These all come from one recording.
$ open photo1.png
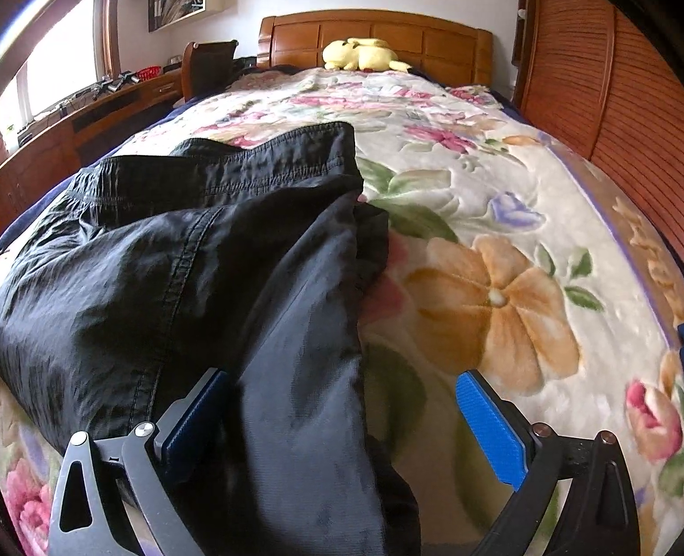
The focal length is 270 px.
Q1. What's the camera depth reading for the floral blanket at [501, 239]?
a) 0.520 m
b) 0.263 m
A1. b) 0.263 m

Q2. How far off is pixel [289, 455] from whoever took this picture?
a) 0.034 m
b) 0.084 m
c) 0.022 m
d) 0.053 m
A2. b) 0.084 m

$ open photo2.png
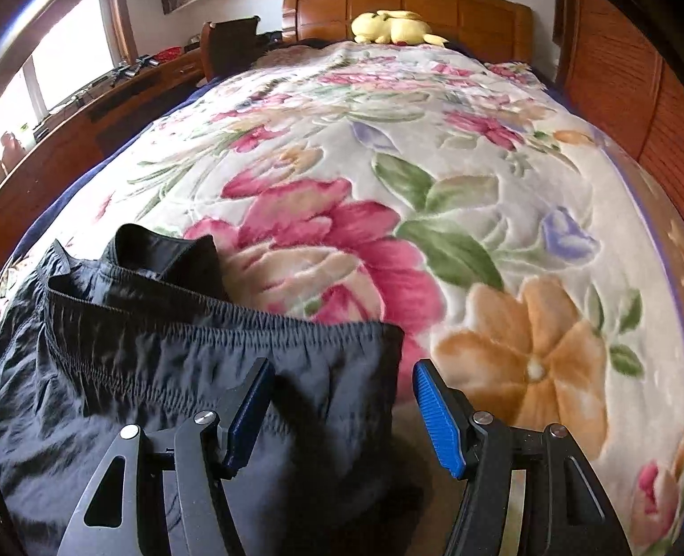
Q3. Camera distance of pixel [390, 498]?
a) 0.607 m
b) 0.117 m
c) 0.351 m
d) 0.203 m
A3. b) 0.117 m

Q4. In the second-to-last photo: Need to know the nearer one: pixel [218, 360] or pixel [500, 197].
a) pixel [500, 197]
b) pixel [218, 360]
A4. b) pixel [218, 360]

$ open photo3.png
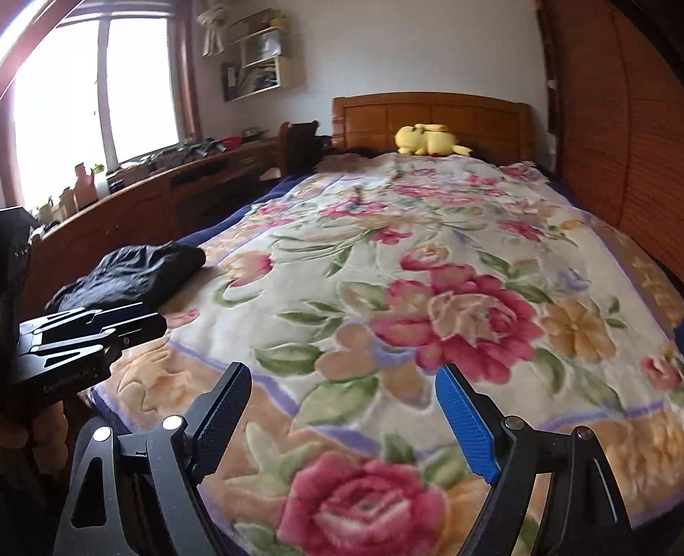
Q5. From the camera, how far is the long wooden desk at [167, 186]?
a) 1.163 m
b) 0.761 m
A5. a) 1.163 m

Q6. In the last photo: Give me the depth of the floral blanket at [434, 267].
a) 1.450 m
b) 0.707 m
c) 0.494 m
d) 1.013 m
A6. c) 0.494 m

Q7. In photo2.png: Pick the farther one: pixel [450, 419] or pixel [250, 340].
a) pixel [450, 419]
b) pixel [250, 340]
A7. b) pixel [250, 340]

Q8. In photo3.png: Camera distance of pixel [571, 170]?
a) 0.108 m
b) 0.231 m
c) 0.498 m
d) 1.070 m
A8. d) 1.070 m

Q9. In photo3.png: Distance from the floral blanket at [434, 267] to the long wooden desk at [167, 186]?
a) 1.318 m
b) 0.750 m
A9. a) 1.318 m

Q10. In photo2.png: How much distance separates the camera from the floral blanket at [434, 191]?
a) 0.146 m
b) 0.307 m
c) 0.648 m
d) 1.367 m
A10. b) 0.307 m

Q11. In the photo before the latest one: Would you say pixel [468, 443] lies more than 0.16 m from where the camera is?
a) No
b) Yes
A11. a) No

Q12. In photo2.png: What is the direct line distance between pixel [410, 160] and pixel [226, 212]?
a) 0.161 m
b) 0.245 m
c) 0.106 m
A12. b) 0.245 m

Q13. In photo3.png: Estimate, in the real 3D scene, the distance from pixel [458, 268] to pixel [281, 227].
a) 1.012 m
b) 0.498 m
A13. b) 0.498 m

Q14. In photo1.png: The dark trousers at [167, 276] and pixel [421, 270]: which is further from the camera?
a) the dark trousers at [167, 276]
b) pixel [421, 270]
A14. b) pixel [421, 270]

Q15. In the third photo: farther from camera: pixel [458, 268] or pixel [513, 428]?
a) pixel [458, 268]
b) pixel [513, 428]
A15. a) pixel [458, 268]

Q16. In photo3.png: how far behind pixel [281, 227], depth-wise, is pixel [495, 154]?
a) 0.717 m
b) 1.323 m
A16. a) 0.717 m

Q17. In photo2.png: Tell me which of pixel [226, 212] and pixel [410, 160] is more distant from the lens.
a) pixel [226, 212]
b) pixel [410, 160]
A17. b) pixel [410, 160]

